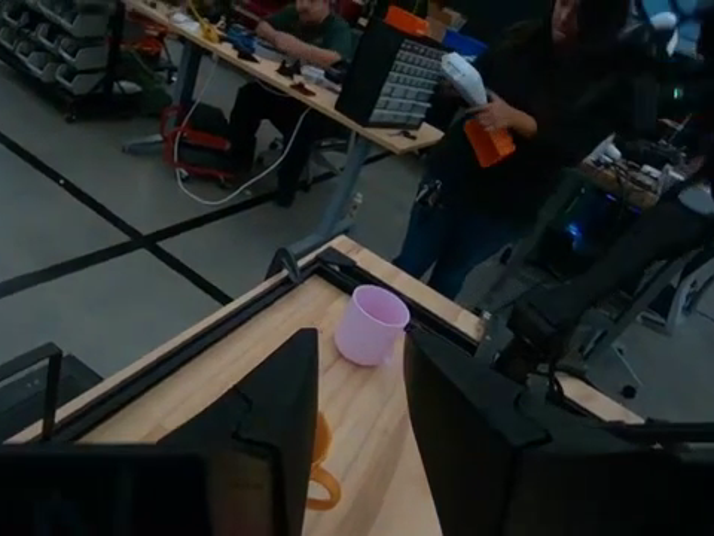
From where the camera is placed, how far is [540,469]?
0.057 metres

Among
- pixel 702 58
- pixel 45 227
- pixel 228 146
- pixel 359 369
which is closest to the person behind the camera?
pixel 702 58

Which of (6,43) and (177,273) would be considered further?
(6,43)

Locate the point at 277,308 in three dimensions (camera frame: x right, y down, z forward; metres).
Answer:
(-0.122, 0.062, 0.726)

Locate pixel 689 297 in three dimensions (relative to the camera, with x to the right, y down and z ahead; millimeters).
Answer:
(1722, 151, 2597)

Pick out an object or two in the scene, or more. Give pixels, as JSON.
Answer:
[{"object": "person", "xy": [500, 134]}]

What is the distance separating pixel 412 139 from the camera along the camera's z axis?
2534 mm

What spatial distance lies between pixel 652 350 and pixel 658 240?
122.58 inches

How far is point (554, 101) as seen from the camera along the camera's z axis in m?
1.230

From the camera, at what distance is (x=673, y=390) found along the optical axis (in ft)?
9.915

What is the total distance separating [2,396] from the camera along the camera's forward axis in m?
0.303

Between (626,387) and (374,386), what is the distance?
2707 mm

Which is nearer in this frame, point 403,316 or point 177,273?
point 403,316

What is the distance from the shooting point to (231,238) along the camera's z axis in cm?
265.3

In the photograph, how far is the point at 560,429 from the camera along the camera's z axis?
0.064 m

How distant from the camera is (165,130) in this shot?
3.094 meters

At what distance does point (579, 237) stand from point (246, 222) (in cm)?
227.6

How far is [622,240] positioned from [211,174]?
2.821 m
